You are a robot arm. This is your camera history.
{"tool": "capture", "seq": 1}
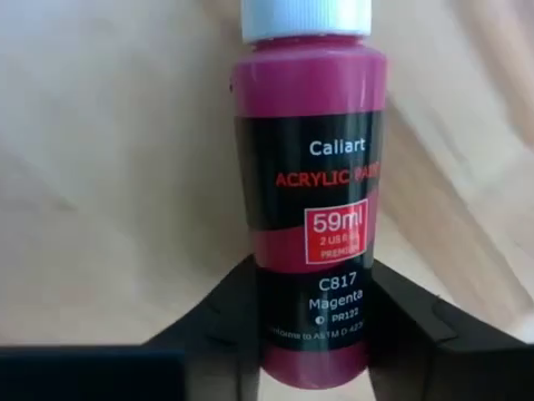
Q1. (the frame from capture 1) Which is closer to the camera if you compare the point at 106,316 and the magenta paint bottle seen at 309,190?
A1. The magenta paint bottle seen at 309,190.

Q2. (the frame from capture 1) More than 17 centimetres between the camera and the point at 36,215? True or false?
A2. False.

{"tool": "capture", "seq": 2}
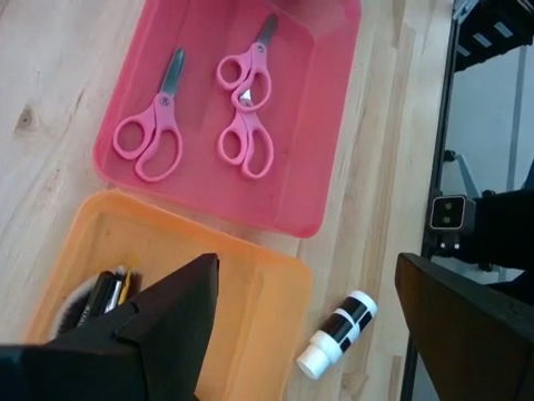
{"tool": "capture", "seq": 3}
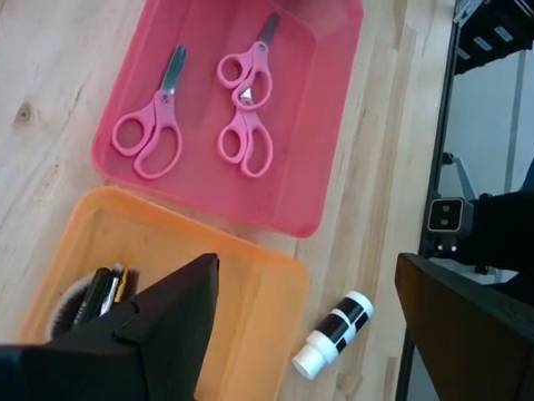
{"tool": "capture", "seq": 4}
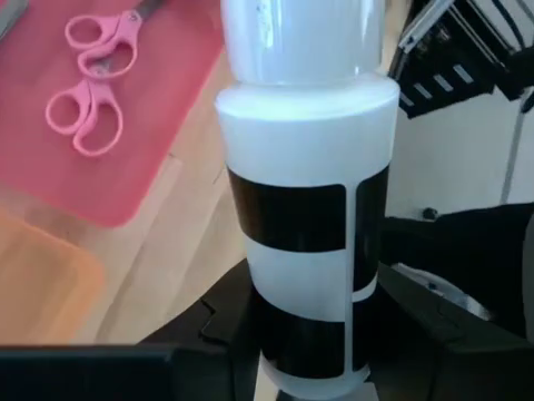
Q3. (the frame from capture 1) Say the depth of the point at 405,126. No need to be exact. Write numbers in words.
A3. Ten centimetres.

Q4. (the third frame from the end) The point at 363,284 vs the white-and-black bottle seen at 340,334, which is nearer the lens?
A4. The white-and-black bottle seen at 340,334.

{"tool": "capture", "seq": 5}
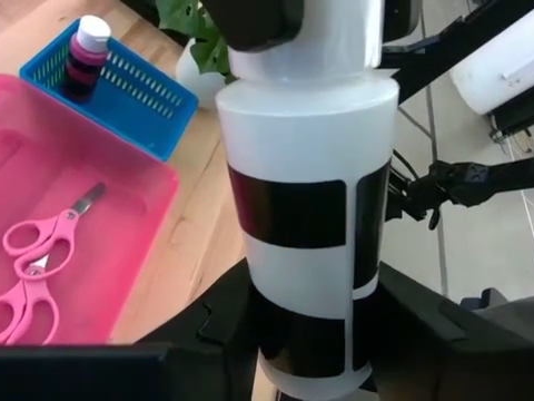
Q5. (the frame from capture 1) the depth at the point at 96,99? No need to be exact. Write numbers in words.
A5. Ten centimetres.

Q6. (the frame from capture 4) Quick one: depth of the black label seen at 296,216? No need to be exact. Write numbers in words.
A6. Six centimetres.

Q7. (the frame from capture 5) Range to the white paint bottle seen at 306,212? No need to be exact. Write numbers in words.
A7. Six centimetres.

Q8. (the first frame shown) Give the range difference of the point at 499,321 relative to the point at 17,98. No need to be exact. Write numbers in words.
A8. Three centimetres.

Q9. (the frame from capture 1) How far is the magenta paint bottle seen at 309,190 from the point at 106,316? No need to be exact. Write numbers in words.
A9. Eight centimetres.

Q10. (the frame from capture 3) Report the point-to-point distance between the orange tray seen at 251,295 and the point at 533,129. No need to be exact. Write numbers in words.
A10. Two hundred seventy-three centimetres.

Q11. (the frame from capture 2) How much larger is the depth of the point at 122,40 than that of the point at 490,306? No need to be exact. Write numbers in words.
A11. Twenty-four centimetres.

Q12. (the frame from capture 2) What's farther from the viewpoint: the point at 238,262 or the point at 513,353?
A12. The point at 238,262.

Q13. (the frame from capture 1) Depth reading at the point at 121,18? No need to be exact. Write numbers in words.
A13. Nine centimetres.

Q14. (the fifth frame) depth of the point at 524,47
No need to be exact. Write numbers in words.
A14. Three hundred fifty-four centimetres.

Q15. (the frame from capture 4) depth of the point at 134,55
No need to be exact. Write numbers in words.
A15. Thirty-one centimetres.

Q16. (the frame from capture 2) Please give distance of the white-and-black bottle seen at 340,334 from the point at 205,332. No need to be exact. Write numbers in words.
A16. Twenty-nine centimetres.

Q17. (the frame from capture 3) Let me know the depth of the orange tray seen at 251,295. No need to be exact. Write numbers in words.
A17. Thirty-five centimetres.

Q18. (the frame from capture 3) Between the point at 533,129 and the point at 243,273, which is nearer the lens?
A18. The point at 243,273.

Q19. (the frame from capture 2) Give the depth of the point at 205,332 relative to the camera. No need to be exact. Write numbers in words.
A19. Nine centimetres.

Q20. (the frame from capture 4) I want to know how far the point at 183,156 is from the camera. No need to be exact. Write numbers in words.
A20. Thirty-four centimetres.

